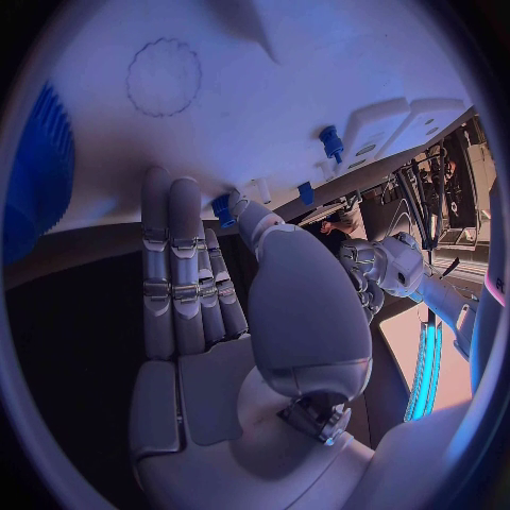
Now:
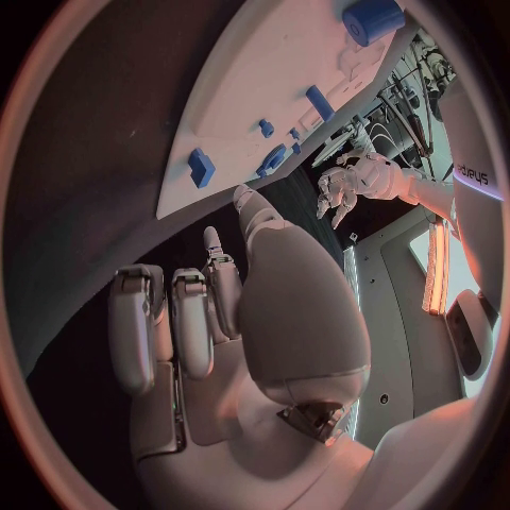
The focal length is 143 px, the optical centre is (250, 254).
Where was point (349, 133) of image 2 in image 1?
[341, 204]
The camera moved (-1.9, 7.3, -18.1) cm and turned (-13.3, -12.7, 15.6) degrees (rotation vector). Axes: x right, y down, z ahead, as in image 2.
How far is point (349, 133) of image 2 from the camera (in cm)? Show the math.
Match in image 1: (341, 204)
Lens distortion: too large to triangulate
Estimated depth ≈ 106.4 cm
